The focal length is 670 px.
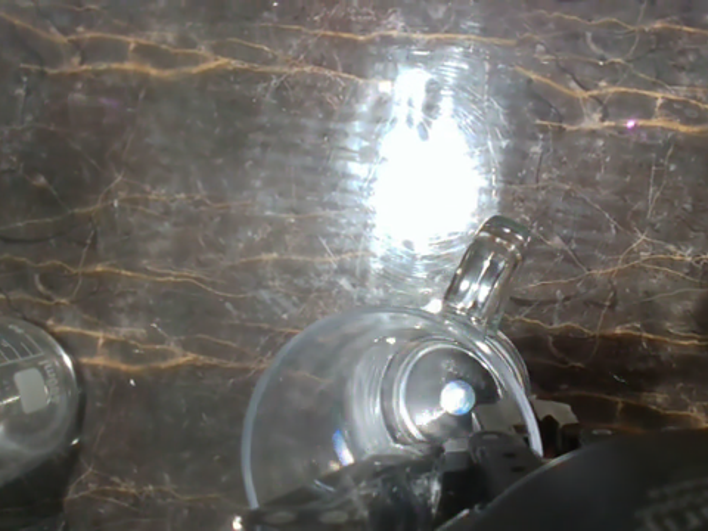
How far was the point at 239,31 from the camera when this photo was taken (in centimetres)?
33.6

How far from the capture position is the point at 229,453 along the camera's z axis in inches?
13.44

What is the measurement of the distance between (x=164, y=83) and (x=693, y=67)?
10.13 inches

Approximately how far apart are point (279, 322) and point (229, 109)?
0.108 meters

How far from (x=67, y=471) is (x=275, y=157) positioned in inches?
7.51

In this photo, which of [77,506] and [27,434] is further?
[77,506]

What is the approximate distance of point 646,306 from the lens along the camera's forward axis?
1.029ft

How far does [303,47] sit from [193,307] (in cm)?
14.0

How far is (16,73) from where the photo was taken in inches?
13.84

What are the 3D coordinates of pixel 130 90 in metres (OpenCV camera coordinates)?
(-0.110, -0.087, 0.344)

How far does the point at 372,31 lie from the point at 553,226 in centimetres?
13.0

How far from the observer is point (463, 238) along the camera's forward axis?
32.3cm

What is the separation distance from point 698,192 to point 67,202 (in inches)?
12.22

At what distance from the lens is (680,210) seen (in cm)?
31.0

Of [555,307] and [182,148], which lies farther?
[182,148]

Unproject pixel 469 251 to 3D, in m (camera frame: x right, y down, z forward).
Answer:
(0.055, -0.007, 0.312)

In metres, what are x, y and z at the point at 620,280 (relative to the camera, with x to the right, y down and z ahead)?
(0.129, 0.007, 0.315)

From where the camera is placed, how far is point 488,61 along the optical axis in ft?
1.052

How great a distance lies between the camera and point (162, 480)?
0.346 m

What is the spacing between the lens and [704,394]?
311mm

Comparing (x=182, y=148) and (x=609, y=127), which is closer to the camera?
(x=609, y=127)
